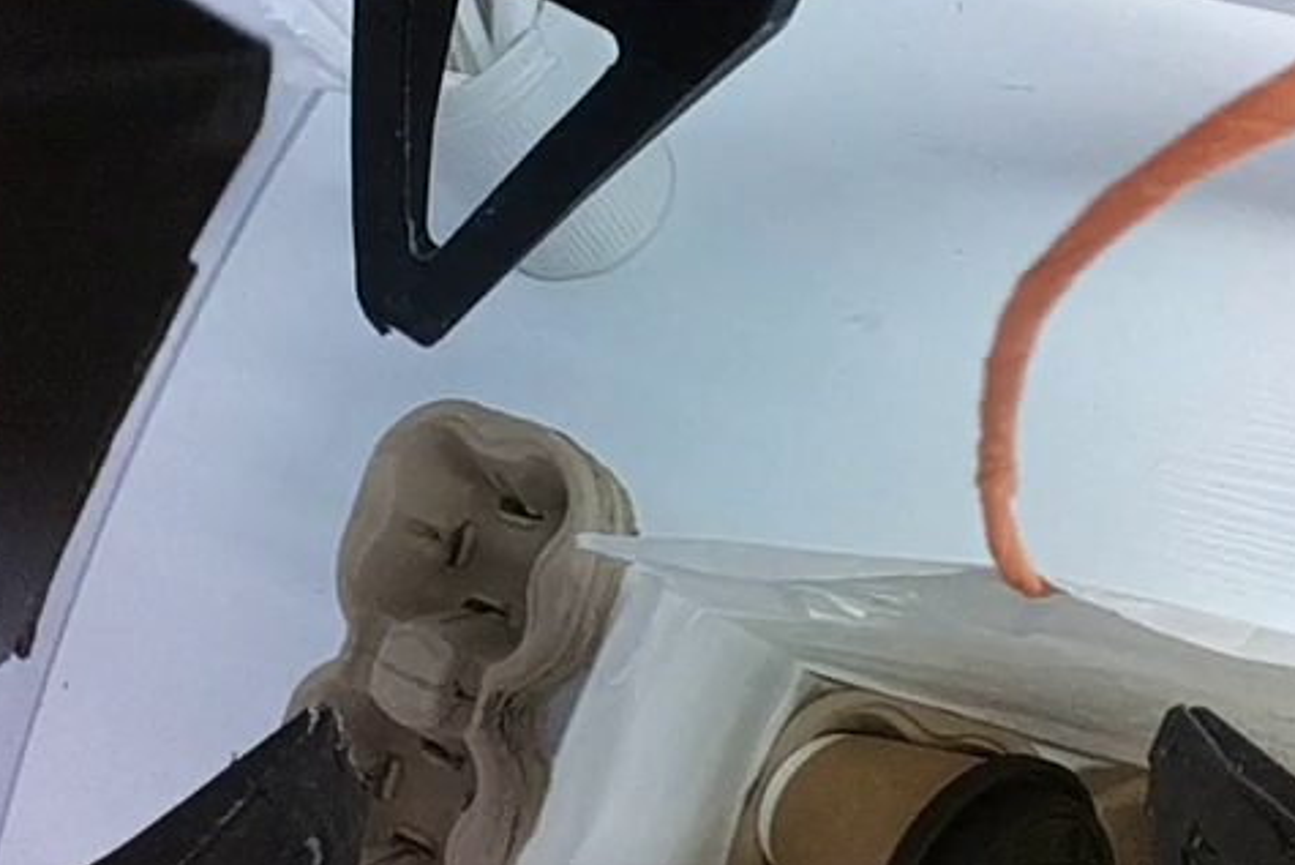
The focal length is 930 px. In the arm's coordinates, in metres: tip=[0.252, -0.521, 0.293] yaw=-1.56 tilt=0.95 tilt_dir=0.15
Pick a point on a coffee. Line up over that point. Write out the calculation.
Coffee: at (857, 819)
Where the gripper would land: (888, 766)
Offset right in the picture ≈ -0.009 m
Offset up in the picture ≈ -0.017 m
Picture right, in the arm's axes = (cos(yaw), sin(yaw)) = (cos(-1.56), sin(-1.56)) = (0.011, -1.000)
Picture up, in the arm's axes = (-sin(yaw), cos(yaw)) = (1.000, 0.011)
Move = offset right × picture right + offset up × picture up = -0.009 × (0.011, -1.000) + (-0.017) × (1.000, 0.011) = (-0.017, 0.009) m
Target = tip + move = (0.252, -0.521) + (-0.017, 0.009) = (0.235, -0.512) m
Length of the move = √((-0.017)² + 0.009²) = 0.019 m
Lined up to begin with (within 0.02 m)? 0.019 < 0.02, so yes
